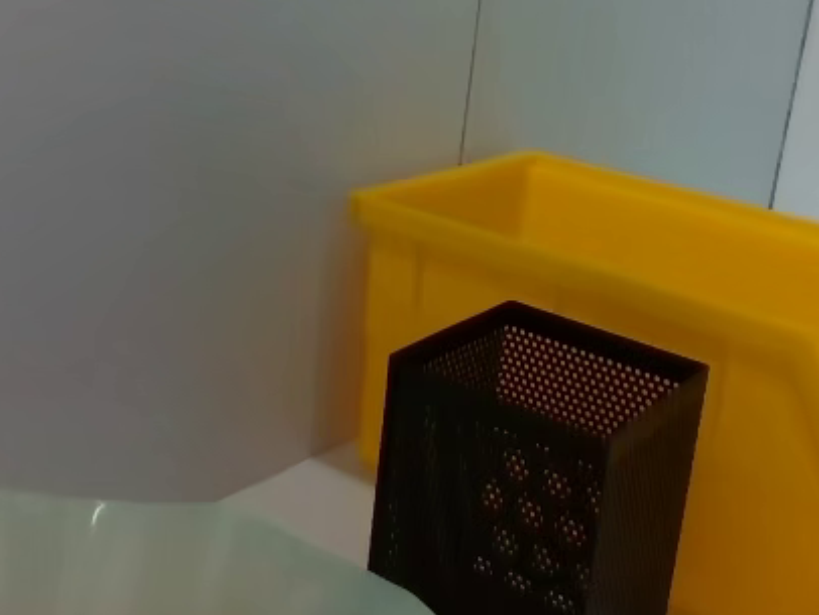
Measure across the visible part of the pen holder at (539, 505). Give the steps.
Actual size ≈ 9.4 cm
Edge pixels: (382, 463), (682, 514)
Apparent size = √((682 - 382)² + (514 - 463)²) = 304 px
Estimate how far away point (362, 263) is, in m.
0.515
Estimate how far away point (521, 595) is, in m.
0.341
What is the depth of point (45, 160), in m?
0.375
